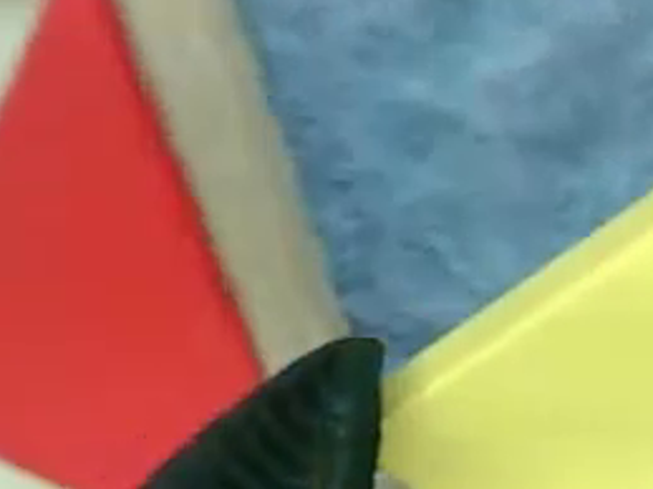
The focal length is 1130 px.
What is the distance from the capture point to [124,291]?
0.142m

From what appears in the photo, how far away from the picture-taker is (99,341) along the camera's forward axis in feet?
0.478

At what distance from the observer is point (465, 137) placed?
0.442ft

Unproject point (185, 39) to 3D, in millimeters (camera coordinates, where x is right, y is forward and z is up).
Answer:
(-15, 126, 22)

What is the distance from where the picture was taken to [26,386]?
0.494 feet

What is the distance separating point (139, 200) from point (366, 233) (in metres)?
0.027

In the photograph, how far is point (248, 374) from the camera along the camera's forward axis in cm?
14.5

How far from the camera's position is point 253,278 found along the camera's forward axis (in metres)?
0.139

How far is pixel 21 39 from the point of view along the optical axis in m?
0.136

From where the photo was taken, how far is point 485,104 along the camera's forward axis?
5.21 inches

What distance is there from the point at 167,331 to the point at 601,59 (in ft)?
0.201

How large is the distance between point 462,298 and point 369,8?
4.0 cm

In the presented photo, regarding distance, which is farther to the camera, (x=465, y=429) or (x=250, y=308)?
(x=250, y=308)

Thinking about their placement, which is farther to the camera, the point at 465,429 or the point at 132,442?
the point at 132,442

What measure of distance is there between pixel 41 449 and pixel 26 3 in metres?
0.057

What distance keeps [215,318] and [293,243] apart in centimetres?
1.4

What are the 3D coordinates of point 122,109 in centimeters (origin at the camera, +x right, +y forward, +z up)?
(-2.2, 13.0, 1.5)

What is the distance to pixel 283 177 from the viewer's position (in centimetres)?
13.4

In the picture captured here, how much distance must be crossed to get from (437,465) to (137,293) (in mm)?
45

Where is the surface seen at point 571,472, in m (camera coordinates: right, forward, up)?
(0.025, 0.115, -0.023)
